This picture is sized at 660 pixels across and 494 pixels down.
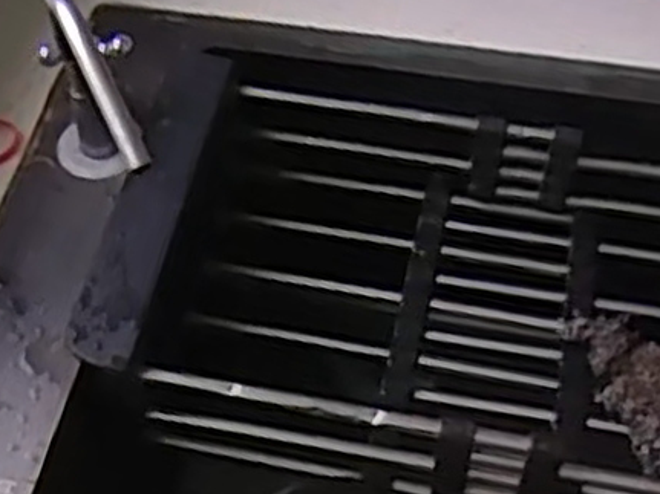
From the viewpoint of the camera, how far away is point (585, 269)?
613 millimetres

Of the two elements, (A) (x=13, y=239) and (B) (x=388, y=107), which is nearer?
(A) (x=13, y=239)

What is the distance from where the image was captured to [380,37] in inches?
24.08

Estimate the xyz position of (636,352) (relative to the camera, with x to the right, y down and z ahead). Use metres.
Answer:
(0.152, 0.052, 0.569)

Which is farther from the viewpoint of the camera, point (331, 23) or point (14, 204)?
point (331, 23)

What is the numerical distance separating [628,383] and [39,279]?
0.289 meters

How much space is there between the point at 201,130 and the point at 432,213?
14.5 cm

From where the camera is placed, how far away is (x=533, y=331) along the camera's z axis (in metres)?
0.593

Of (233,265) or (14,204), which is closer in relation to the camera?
(14,204)

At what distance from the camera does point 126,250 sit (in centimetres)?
52.3

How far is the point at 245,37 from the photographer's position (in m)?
0.615

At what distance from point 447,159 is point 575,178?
68mm

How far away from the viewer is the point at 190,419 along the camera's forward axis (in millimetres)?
529

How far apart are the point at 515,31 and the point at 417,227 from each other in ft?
0.391

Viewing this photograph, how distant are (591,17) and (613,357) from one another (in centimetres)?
18.7

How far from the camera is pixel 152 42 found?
61.2cm

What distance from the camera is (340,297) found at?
1.991 feet

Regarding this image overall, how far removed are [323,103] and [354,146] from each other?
3.6 cm

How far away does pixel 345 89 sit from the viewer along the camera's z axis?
0.602 meters

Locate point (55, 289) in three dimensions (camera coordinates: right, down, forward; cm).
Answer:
(-12.7, 2.0, 51.4)

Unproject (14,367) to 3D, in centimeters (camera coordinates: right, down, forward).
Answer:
(-14.0, 5.4, 49.2)
